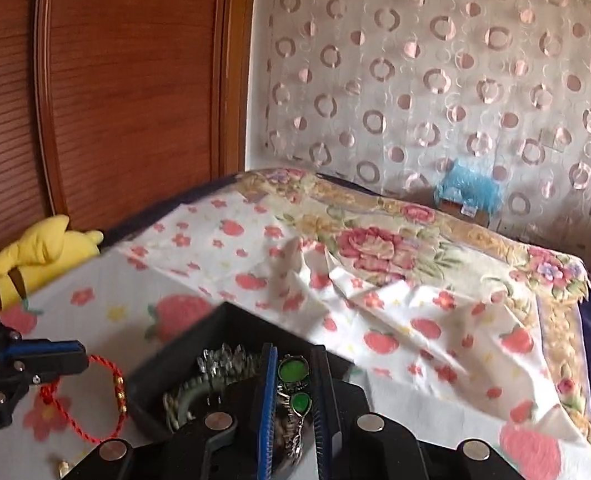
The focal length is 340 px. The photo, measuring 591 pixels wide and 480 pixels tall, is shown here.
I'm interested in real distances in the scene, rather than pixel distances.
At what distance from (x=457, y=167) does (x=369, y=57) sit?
31.92 inches

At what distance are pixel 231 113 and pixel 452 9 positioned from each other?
60.23 inches

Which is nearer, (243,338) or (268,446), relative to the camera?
(268,446)

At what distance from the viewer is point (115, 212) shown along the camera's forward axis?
0.984 m

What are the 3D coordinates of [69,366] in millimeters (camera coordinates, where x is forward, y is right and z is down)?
(165, -138, 74)

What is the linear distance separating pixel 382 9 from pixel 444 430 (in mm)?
2042

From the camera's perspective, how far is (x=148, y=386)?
0.229m

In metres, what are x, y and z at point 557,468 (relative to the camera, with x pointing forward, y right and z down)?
(0.187, 0.241, 0.199)

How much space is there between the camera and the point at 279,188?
1330mm

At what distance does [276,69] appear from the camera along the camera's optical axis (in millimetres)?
2043

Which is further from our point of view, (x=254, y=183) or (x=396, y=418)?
(x=254, y=183)

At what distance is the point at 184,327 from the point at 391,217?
103.9 centimetres

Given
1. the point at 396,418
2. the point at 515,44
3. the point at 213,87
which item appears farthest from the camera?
the point at 515,44

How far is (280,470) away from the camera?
0.555 ft

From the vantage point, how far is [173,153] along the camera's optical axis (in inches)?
45.04

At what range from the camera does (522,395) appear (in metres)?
0.461

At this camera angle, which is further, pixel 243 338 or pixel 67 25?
pixel 67 25

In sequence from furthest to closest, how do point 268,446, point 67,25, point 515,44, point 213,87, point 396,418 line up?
1. point 515,44
2. point 213,87
3. point 67,25
4. point 396,418
5. point 268,446

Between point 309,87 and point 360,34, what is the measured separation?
47.8 cm

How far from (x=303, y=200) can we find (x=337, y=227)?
0.672ft

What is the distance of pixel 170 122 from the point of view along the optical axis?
108.4 cm

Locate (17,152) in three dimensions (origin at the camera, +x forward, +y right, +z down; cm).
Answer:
(64.6, -71.3, -24.7)

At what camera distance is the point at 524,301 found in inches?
33.80
